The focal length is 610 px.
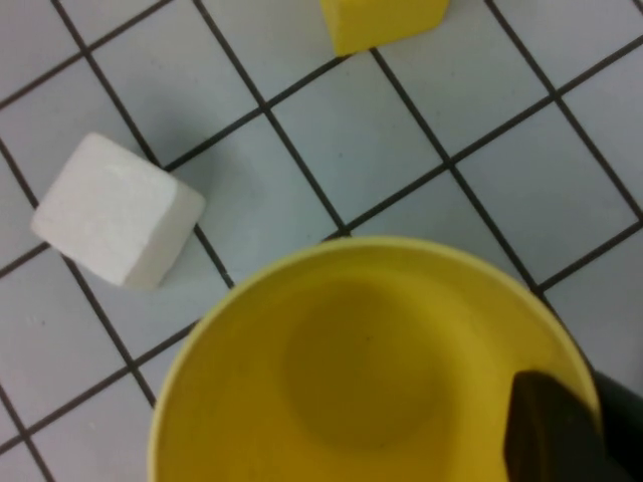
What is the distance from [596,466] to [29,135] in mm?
190

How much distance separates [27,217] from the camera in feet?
0.656

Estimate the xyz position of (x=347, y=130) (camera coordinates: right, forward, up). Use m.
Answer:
(0.011, 0.198, 0.038)

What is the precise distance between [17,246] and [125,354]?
1.97 inches

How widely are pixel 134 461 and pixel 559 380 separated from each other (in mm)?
138

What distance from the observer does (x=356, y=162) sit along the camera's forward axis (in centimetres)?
19.7

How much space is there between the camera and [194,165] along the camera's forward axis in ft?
0.653

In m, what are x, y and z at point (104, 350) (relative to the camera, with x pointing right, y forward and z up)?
(-0.066, 0.194, -0.033)

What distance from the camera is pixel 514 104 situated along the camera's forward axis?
0.196 metres

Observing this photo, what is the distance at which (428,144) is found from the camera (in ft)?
0.644

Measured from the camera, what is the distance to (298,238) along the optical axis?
0.641 feet

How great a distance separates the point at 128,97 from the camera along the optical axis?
0.202 metres

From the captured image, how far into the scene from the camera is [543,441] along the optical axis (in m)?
0.087

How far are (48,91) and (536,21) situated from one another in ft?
0.528

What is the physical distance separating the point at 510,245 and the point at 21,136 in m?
0.163

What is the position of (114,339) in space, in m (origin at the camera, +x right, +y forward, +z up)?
(-0.064, 0.195, -0.030)

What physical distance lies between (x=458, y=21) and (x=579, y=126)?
51 mm

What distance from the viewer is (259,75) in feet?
0.658
